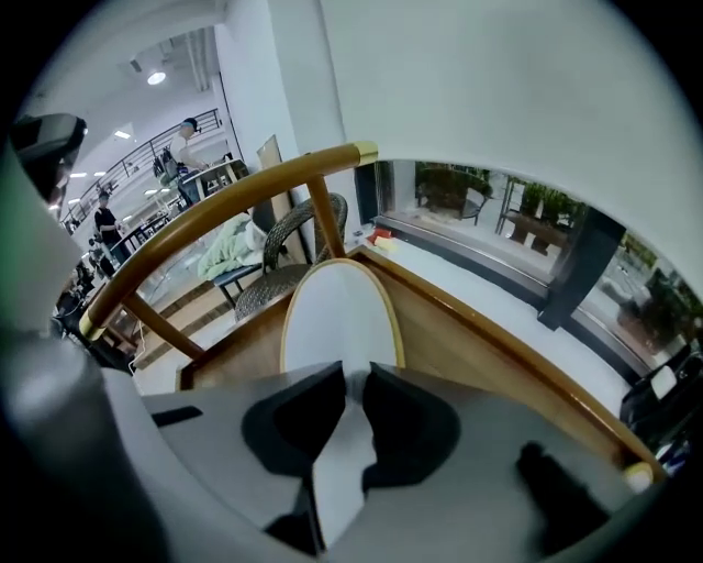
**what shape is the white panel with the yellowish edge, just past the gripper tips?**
It's a rounded oval.

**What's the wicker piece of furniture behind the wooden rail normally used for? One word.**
sitting

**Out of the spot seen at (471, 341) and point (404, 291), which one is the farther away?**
point (404, 291)

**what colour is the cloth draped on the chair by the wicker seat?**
pale green

